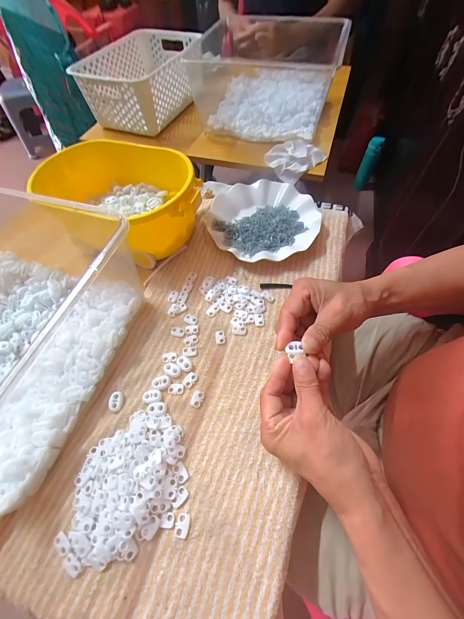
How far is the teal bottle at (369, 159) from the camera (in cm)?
124.0
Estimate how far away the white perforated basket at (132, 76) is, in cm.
65.1
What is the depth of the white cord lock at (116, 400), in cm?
30.0
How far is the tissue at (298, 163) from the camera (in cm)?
55.0
